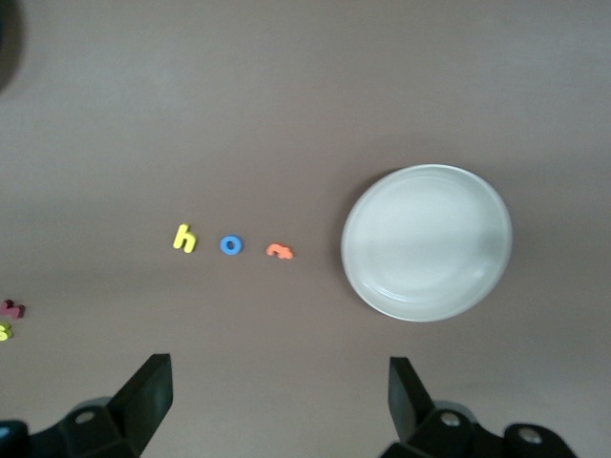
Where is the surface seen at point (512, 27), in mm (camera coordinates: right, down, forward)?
(219, -218, 392)

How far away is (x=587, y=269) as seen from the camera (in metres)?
0.468

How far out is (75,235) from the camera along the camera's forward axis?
0.468 metres

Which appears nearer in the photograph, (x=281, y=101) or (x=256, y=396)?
(x=281, y=101)

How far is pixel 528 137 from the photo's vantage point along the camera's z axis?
0.424 metres

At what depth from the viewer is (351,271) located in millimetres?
452

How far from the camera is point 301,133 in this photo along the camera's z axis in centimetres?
42.7

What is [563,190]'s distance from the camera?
440 millimetres

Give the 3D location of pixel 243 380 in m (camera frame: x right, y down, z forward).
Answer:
(-0.091, 0.214, 0.526)

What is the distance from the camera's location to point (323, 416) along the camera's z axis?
1.774 feet

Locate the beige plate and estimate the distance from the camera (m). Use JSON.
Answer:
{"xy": [428, 240], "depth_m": 0.459}

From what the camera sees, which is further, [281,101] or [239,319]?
[239,319]

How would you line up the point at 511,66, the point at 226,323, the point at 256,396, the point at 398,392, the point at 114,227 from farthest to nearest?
the point at 256,396 → the point at 226,323 → the point at 114,227 → the point at 511,66 → the point at 398,392

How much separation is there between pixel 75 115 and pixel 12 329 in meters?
0.317

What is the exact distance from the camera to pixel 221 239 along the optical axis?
466 millimetres

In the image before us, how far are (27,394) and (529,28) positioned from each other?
81.1cm

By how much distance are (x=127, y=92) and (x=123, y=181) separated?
0.105 m
